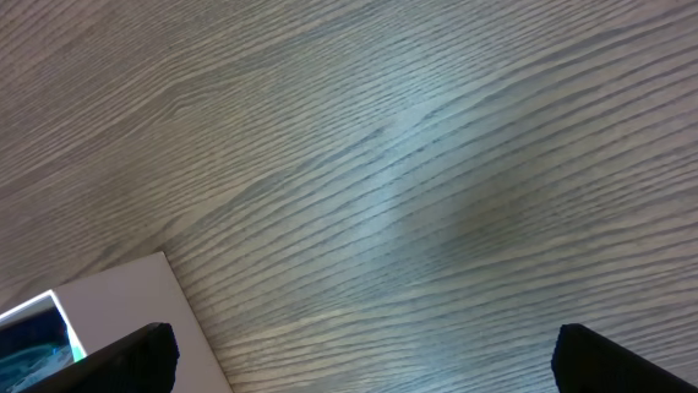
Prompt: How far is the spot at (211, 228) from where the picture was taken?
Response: Roughly 341 mm from the viewpoint.

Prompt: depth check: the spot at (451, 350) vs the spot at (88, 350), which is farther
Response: The spot at (451, 350), by depth.

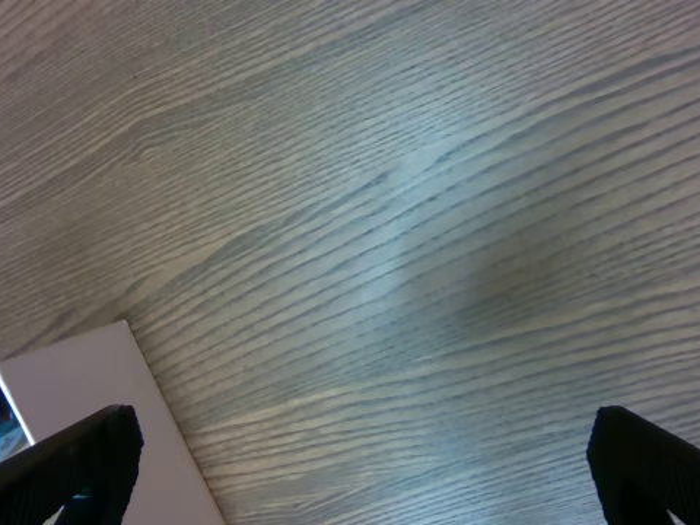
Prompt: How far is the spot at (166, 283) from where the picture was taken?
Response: Roughly 343 mm from the viewpoint.

